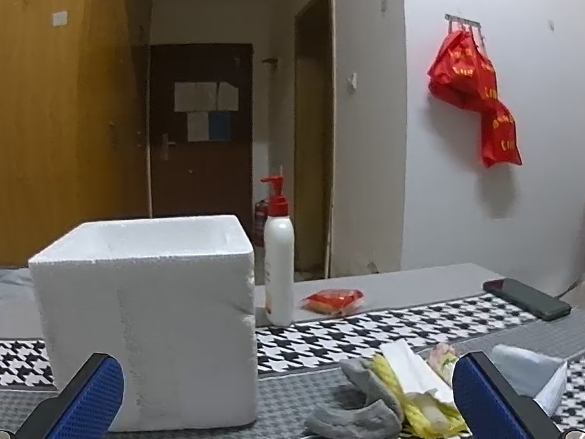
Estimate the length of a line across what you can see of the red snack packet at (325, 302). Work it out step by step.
Actual size ≈ 8.5 cm
Edge pixels: (303, 302), (359, 302)
Size in the image = 359 − 303 = 56 px
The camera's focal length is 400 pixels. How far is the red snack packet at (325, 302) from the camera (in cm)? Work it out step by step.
Depth = focal length × actual size ÷ size in the image = 400 × 8.5 ÷ 56 = 60.7 cm
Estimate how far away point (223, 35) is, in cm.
367.2
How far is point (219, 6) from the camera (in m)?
3.59
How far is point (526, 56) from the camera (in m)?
1.57
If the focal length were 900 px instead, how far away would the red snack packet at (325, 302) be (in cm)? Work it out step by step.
Depth = focal length × actual size ÷ size in the image = 900 × 8.5 ÷ 56 = 136.6 cm
